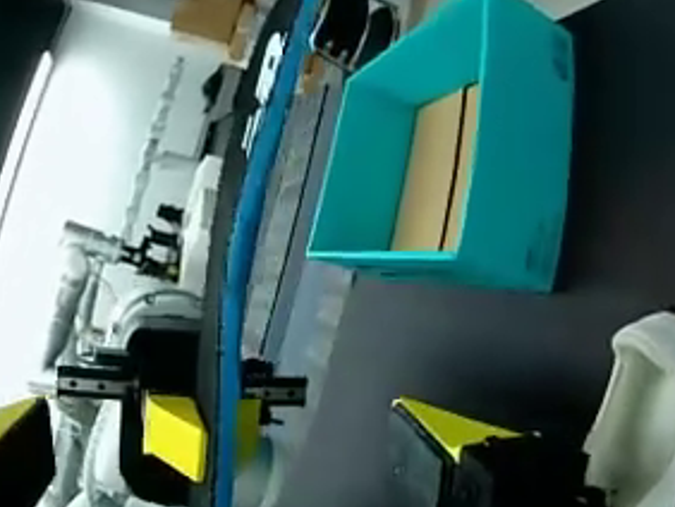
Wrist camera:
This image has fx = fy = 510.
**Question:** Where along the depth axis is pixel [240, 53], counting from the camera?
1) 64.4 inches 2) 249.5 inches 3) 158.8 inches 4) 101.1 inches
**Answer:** 4) 101.1 inches

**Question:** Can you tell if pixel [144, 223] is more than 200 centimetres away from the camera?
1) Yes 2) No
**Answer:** 1) Yes

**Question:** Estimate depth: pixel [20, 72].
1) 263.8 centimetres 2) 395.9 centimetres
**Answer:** 2) 395.9 centimetres

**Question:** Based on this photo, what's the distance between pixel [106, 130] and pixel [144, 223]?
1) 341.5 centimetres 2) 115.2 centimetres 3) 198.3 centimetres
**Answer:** 2) 115.2 centimetres

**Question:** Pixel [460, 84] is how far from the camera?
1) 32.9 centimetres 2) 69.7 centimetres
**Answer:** 2) 69.7 centimetres

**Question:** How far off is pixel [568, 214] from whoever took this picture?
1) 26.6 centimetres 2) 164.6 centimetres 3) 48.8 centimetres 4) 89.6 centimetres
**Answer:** 3) 48.8 centimetres

